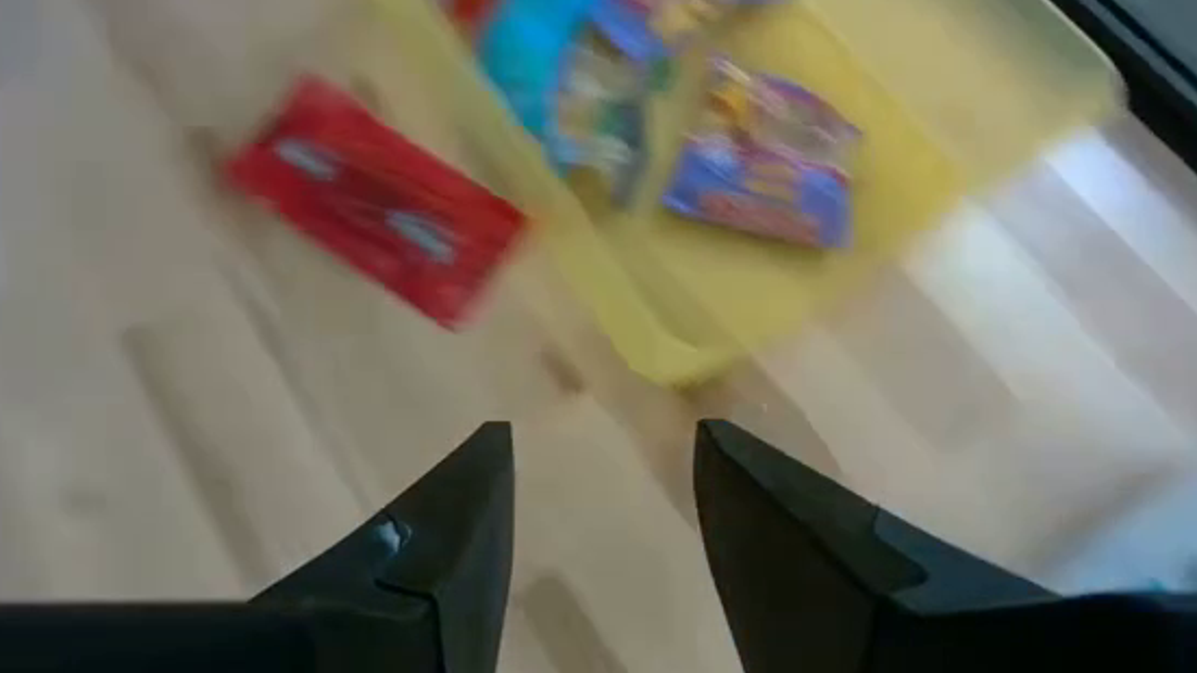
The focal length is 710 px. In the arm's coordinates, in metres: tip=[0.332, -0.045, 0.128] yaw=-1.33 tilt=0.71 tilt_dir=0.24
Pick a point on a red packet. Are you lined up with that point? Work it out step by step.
Red packet: at (363, 189)
Spot straight below the gripper: (588, 533)
Error right in the image ≈ -0.084 m
Error up in the image ≈ 0.125 m
Image right, in the arm's axes = (cos(yaw), sin(yaw)) = (cos(-1.33), sin(-1.33)) = (0.238, -0.971)
Image up, in the arm's axes = (-sin(yaw), cos(yaw)) = (0.971, 0.238)
Move = error right × image right + error up × image up = -0.084 × (0.238, -0.971) + 0.125 × (0.971, 0.238) = (0.101, 0.111) m
New position = tip + move = (0.332, -0.045) + (0.101, 0.111) = (0.433, 0.066) m
Distance to move = √(0.101² + 0.111²) = 0.150 m
Lined up (within 0.02 m)? 0.150 ≥ 0.02, so no
